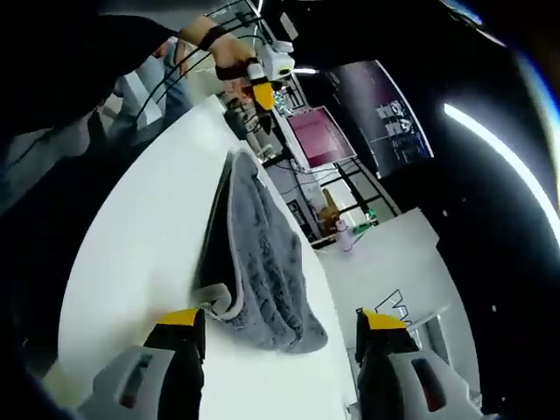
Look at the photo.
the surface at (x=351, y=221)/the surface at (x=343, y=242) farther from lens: The surface at (x=351, y=221)
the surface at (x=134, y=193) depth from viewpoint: 0.110 m
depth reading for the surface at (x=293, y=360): 0.245 m
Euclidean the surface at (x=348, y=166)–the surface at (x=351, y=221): 1.781 m
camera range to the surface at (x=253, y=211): 0.296 m
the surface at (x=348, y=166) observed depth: 4.569 m
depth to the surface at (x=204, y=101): 0.312 m
